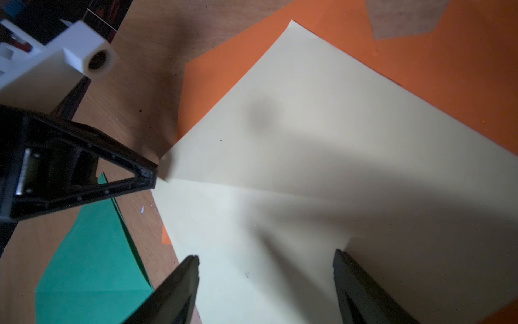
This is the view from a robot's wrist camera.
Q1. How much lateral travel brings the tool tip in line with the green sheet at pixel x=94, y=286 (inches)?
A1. It comes to 7 inches left.

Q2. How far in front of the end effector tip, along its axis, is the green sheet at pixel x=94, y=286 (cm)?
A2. About 5 centimeters along the axis.

